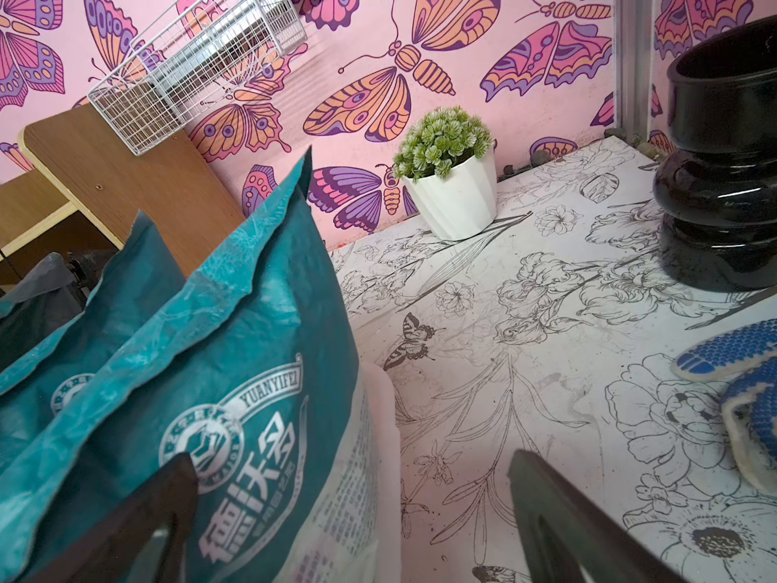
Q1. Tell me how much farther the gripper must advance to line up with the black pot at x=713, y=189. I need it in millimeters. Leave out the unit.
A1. 202

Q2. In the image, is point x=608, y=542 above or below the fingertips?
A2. below

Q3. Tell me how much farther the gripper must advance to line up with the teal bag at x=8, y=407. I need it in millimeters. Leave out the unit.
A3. 50

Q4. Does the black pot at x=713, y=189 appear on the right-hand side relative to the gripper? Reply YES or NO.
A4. YES

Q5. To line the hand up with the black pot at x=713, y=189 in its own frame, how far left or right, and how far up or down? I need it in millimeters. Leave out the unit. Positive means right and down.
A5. 282, -37

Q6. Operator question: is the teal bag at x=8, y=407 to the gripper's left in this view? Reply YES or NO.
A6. YES

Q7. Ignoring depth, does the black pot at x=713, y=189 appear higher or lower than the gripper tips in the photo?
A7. higher

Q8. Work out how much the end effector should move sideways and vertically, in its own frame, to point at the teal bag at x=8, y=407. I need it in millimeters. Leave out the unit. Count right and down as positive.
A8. -165, 29

